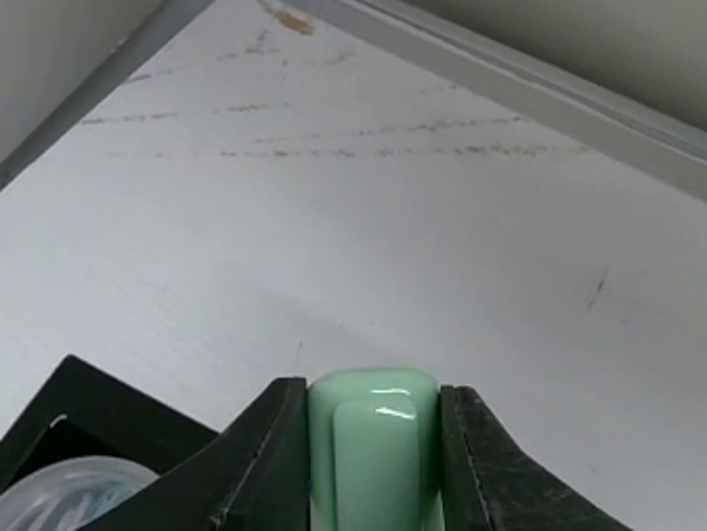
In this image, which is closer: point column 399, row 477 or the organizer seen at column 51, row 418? Point column 399, row 477
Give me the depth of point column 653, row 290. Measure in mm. 343mm
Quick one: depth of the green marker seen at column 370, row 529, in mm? 131mm
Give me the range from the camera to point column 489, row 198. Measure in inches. 15.2in
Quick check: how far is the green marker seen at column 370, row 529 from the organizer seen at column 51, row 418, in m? 0.118m
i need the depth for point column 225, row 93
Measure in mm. 462mm
